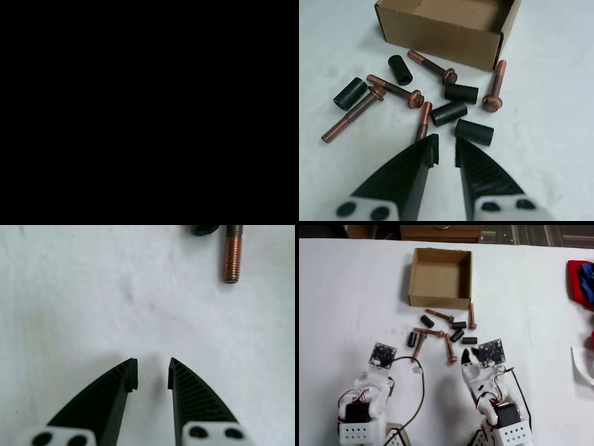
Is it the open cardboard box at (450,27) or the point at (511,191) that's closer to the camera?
The point at (511,191) is in front.

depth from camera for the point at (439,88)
That's 23.8 cm.

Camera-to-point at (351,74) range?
24.7 cm from the camera.

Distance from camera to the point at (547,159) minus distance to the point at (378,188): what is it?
It's 10.9 cm farther away.

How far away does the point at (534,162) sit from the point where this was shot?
Close to 19.2 cm.

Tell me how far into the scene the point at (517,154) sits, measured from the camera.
Its depth is about 19.6 cm.

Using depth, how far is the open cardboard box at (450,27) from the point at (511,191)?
That's roughly 18.3 cm.

